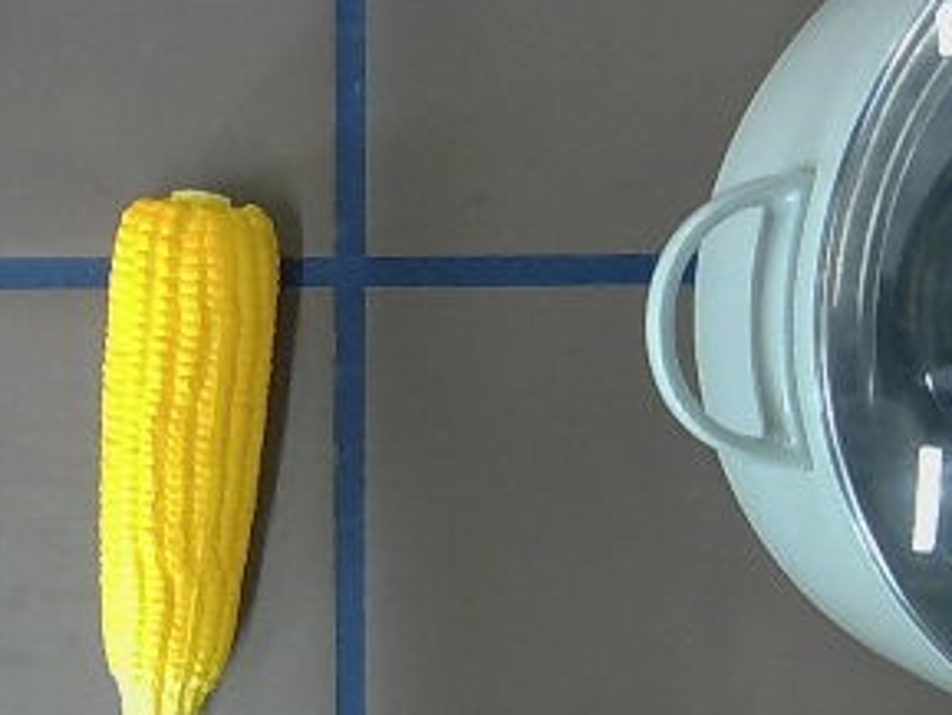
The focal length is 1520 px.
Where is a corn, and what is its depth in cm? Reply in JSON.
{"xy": [196, 261], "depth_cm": 44.5}
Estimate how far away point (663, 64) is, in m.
0.481
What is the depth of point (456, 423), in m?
0.497
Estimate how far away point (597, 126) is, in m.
0.484
